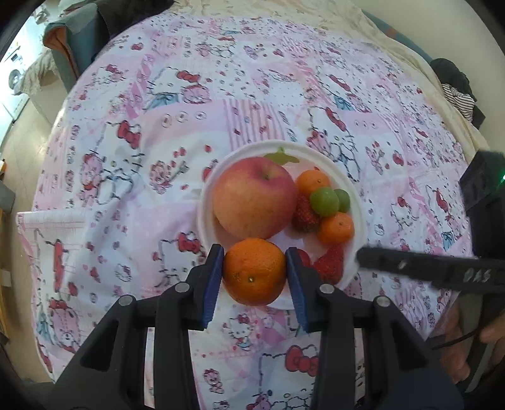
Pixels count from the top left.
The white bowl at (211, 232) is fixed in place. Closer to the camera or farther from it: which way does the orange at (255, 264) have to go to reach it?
Farther.
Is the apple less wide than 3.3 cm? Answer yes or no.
No.
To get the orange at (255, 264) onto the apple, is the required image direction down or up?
Up.
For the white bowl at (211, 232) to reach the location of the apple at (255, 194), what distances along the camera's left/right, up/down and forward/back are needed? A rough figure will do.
Right: 4 cm / up: 4 cm / back: 3 cm.
